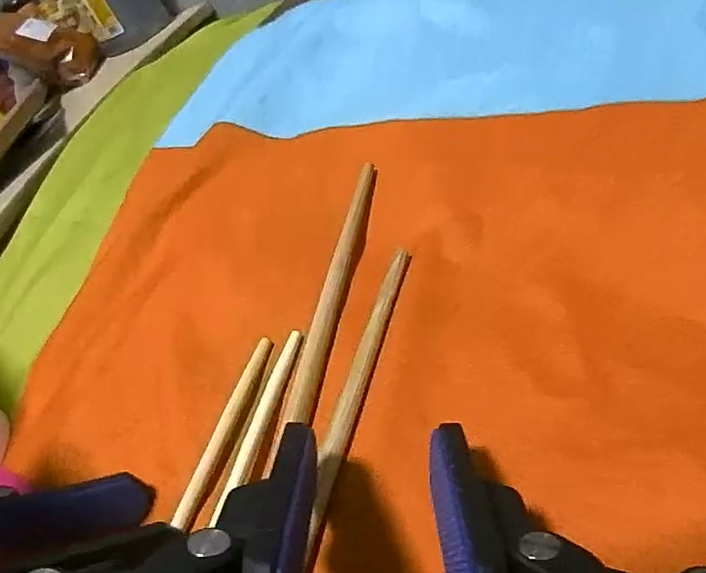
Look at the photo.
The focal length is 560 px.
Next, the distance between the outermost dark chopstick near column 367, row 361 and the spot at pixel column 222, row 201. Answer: 12.3 cm
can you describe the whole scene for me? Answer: a gripper with two dark, blue-purple padded fingers is reaching over a cloth with big areas of orange, light blue and lime green. a few tapered wooden sticks that look like chopsticks lie side by side on the orange part. some cluttered items are visible off the cloth in the top left corner.
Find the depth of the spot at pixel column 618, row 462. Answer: 11.1 cm
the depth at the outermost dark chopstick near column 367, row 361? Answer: 15.9 cm
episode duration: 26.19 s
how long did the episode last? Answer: 26.19 s
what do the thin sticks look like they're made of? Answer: wood
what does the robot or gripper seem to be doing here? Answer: it seems to be getting ready to pick up one of the wooden sticks lying on the cloth.
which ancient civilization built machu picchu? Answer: the inca
